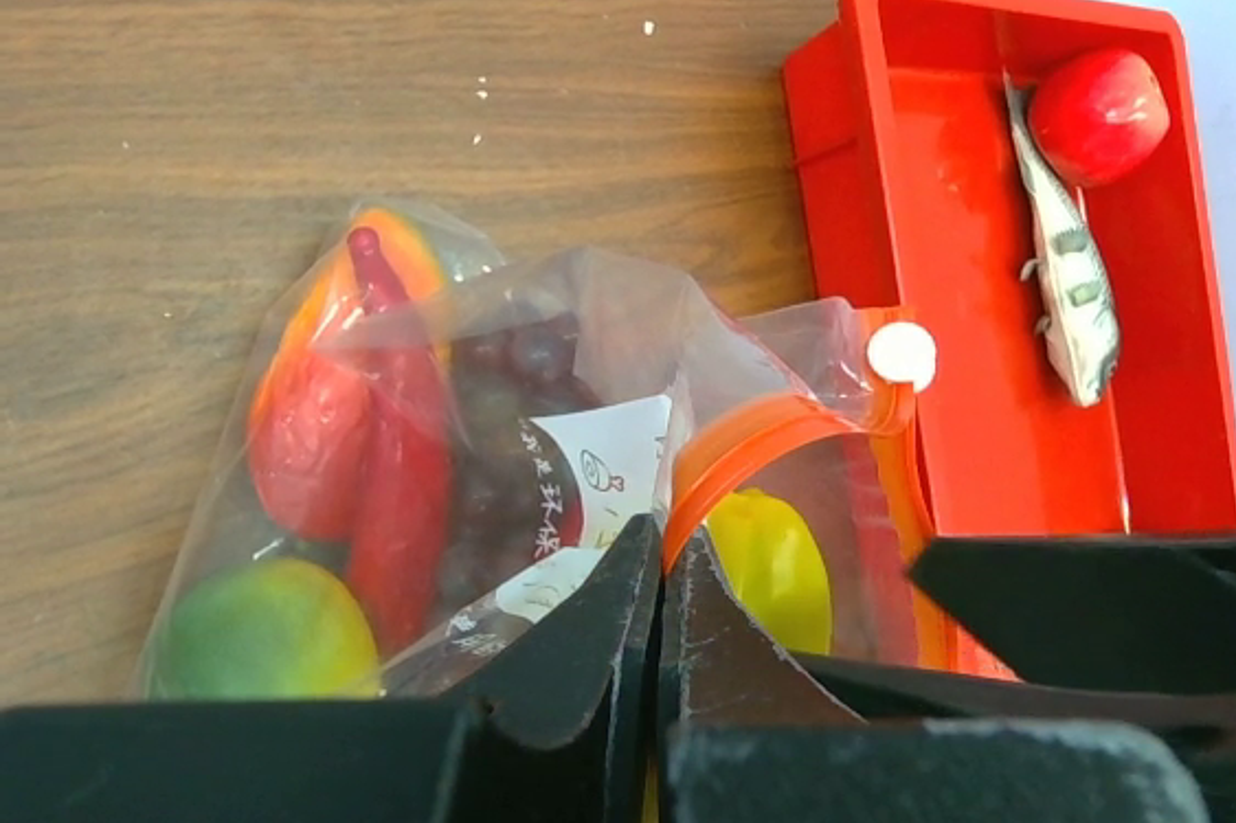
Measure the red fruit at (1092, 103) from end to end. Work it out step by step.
Real size ≈ 7.6 cm
Edges: (1071, 60), (1127, 172)
Size in the image = sqrt((1127 - 1071)^2 + (172 - 60)^2) = 125 px
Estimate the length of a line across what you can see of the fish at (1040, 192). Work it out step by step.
Real size ≈ 21.3 cm
Edges: (1007, 73), (1098, 400)
Size in the image = sqrt((1098 - 1007)^2 + (400 - 73)^2) = 339 px
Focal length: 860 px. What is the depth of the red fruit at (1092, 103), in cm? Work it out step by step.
Distance = focal length * real size / size in the image = 860 * 7.6 / 125 = 52.3 cm
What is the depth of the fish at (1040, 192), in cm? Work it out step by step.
Distance = focal length * real size / size in the image = 860 * 21.3 / 339 = 54.0 cm
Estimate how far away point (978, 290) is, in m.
0.525
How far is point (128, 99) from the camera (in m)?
0.287
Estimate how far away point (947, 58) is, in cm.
49.0
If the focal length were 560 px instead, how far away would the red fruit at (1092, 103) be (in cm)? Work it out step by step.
Distance = focal length * real size / size in the image = 560 * 7.6 / 125 = 34.0 cm
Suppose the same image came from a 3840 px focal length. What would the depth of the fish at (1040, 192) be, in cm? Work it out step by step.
Distance = focal length * real size / size in the image = 3840 * 21.3 / 339 = 241.3 cm
